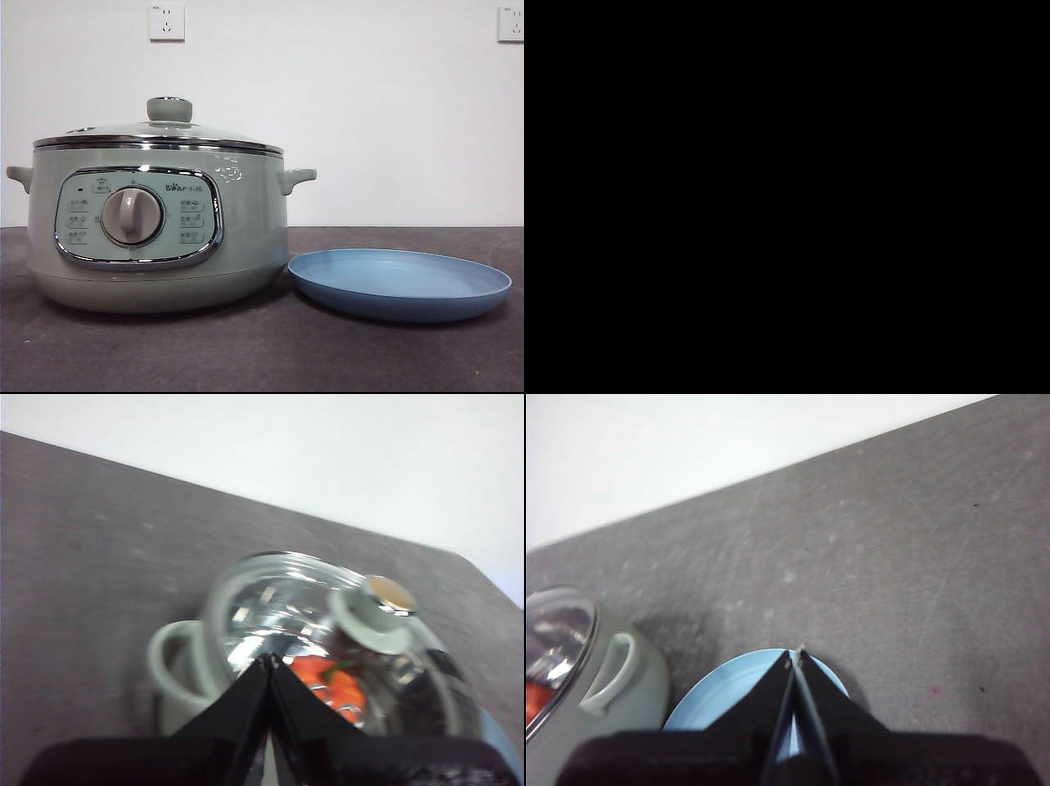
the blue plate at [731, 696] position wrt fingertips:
left by 6.7 cm, down by 17.9 cm and forward by 21.3 cm
